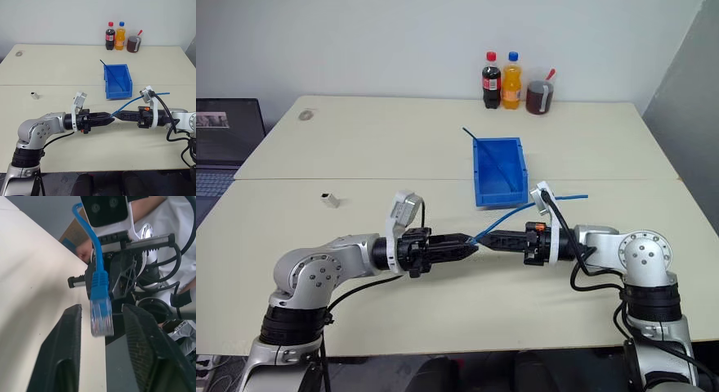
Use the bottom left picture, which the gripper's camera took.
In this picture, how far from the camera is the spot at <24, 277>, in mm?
297
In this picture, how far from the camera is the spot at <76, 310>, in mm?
91
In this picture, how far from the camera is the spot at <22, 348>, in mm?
195
